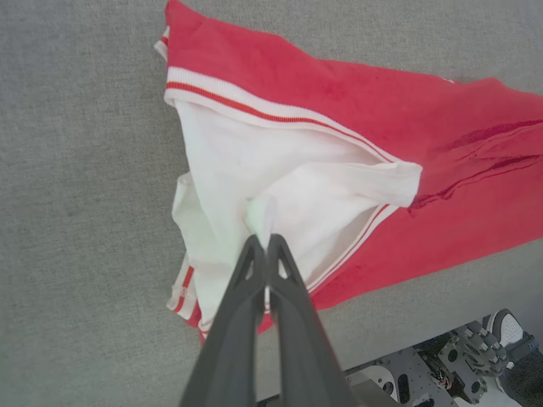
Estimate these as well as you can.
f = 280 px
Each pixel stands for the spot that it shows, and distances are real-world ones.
straight-line distance the spot at pixel (473,63) to the spot at pixel (119,64) = 29.7 cm
straight-line distance the spot at pixel (425,196) to the spot at pixel (362,107) = 9.3 cm
straight-line distance the spot at pixel (49,108) to the spot at pixel (52,48) = 3.9 cm
camera range to the spot at pixel (362,107) = 19.8 cm
the spot at pixel (425,196) depth (from camera) = 22.8 cm
sensor-to-spot at pixel (52,48) distance = 16.7 cm
range to the spot at pixel (526,198) = 26.3 cm
